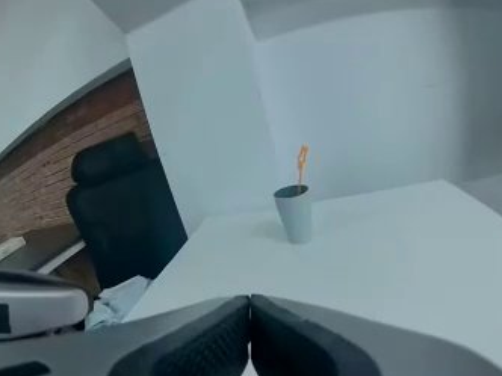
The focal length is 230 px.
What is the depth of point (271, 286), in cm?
39.4
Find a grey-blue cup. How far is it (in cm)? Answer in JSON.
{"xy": [292, 204], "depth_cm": 45.7}
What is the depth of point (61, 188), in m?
1.223
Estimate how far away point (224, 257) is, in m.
0.523
